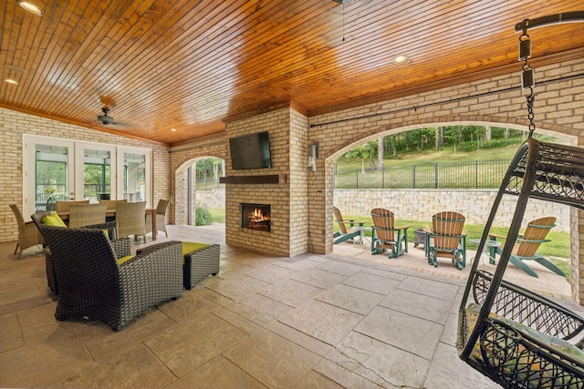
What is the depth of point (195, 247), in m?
3.35
